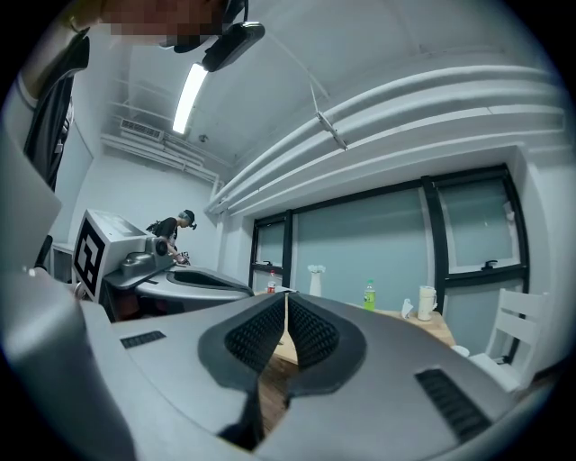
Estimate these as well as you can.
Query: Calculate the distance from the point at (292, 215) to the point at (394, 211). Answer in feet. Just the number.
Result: 4.1
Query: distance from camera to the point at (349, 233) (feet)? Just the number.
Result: 4.5
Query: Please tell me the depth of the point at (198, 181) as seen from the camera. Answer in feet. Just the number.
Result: 8.1
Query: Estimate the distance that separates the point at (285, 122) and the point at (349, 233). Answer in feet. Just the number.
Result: 6.7
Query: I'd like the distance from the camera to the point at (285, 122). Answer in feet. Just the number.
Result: 6.3
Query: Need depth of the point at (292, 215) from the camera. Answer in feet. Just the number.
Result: 6.2
